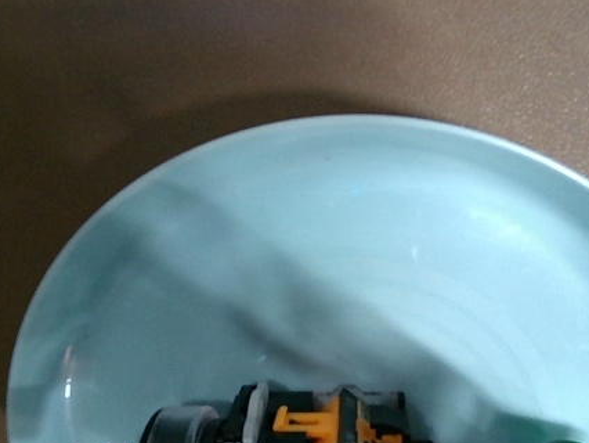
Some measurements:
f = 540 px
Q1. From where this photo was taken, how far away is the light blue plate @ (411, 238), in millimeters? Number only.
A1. 127

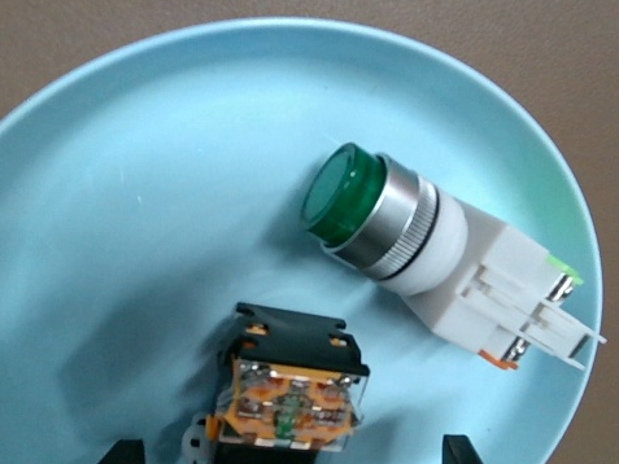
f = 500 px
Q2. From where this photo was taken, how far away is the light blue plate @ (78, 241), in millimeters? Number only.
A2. 125

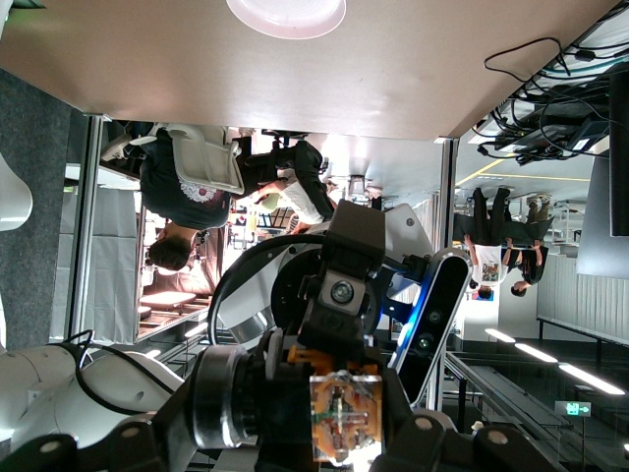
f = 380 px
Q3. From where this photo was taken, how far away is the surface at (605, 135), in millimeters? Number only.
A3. 963

